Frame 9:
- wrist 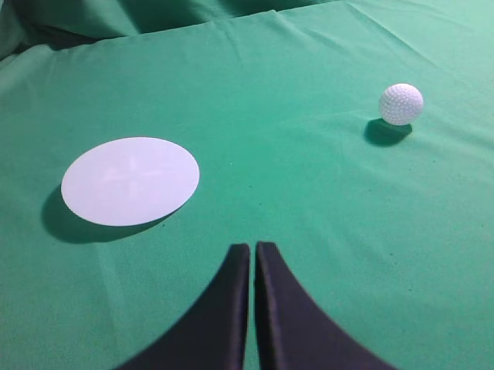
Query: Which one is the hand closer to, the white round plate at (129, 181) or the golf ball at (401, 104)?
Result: the white round plate
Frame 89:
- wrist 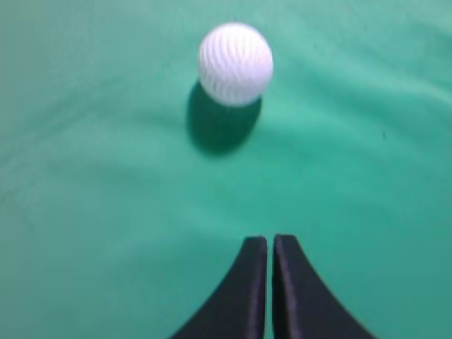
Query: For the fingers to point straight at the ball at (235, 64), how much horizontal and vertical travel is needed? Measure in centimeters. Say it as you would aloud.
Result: left by two centimetres, up by four centimetres
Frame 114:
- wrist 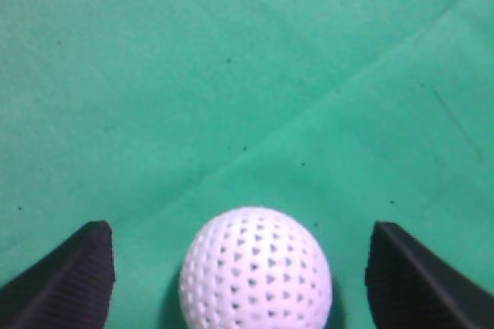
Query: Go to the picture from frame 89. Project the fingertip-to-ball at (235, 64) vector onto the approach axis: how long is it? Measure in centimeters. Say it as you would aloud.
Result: eleven centimetres
